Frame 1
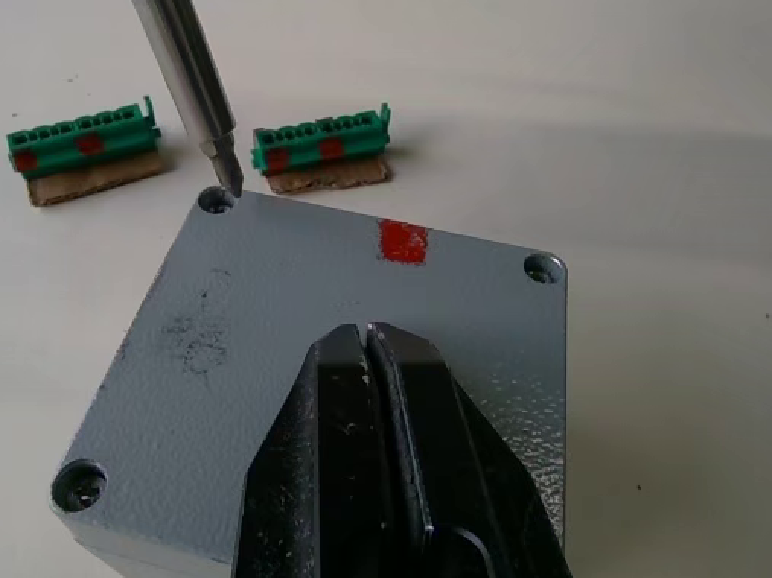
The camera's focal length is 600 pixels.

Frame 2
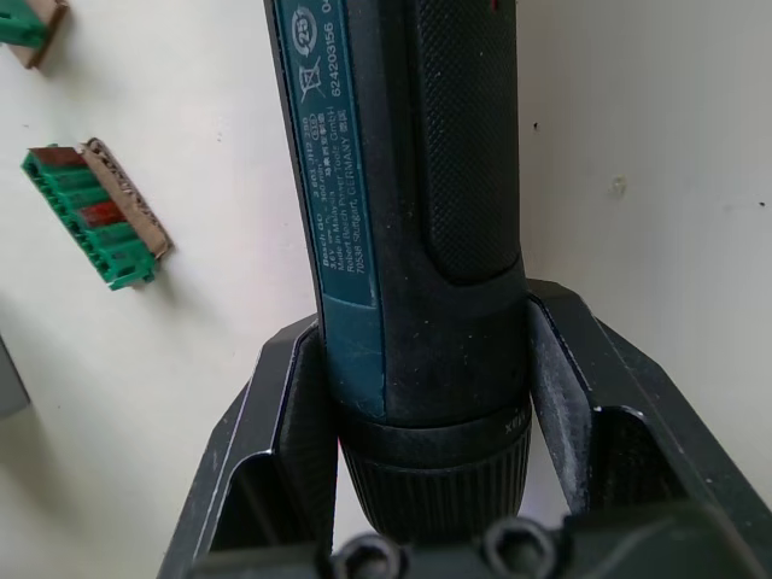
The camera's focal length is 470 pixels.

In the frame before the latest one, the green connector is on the left.
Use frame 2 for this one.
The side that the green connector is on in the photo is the left.
